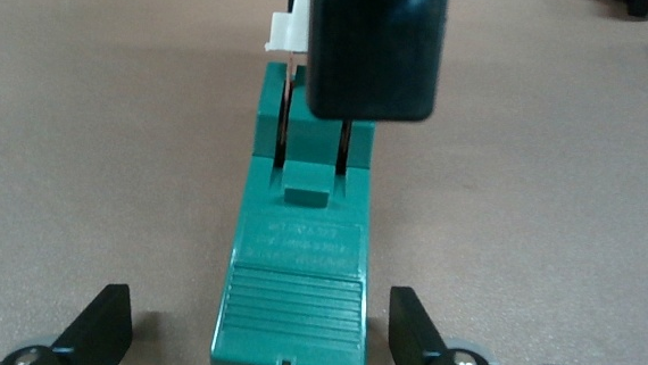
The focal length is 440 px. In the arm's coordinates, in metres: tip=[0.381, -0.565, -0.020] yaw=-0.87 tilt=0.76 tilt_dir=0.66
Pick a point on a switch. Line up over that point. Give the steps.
Switch: at (302, 230)
Where the gripper would land: (260, 311)
Offset right in the picture ≈ 0.015 m
Offset up in the picture ≈ 0.013 m
Picture right, in the arm's axes = (cos(yaw), sin(yaw)) = (cos(-0.87), sin(-0.87)) = (0.645, -0.764)
Picture up, in the arm's axes = (-sin(yaw), cos(yaw)) = (0.764, 0.645)
Move = offset right × picture right + offset up × picture up = 0.015 × (0.645, -0.764) + 0.013 × (0.764, 0.645) = (0.020, -0.003) m
Goal = tip + move = (0.381, -0.565) + (0.020, -0.003) = (0.401, -0.568) m
Length of the move = √(0.020² + (-0.003)²) = 0.02022 m
Lined up already (within 0.02 m)? 0.02022 ≥ 0.02, so no
